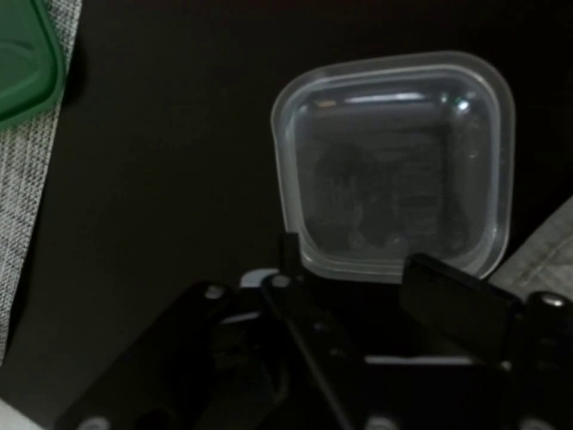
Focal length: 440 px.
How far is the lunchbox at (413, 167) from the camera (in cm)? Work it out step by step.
Actual size ≈ 9.5 cm
Edge pixels: (278, 177), (513, 161)
Size in pixels = sqrt((513 - 278)^2 + (177 - 161)^2) = 236 px
Depth = focal length * actual size / size in pixels = 440 * 9.5 / 236 = 17.7 cm
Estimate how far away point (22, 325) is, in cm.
31.2
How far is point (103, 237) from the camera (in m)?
0.254
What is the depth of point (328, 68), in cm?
17.7
